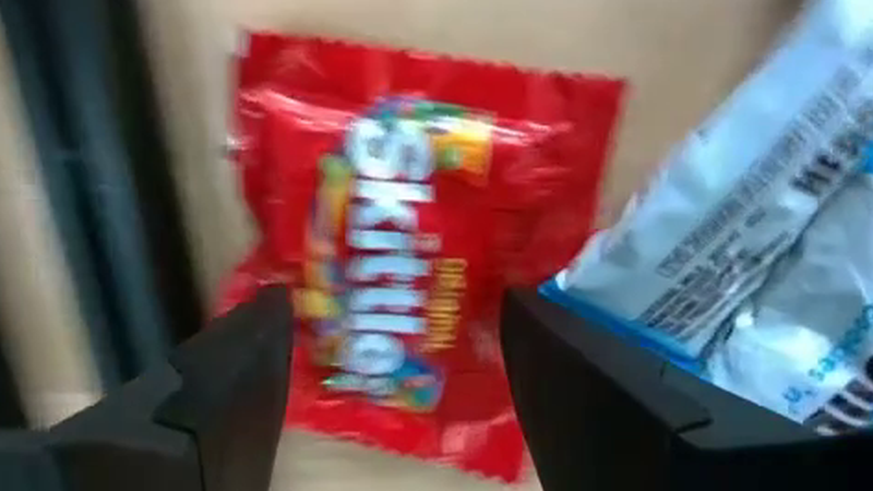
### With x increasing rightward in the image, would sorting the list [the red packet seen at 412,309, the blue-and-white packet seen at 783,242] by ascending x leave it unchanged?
yes

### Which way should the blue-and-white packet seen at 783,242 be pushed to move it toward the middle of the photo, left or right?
left

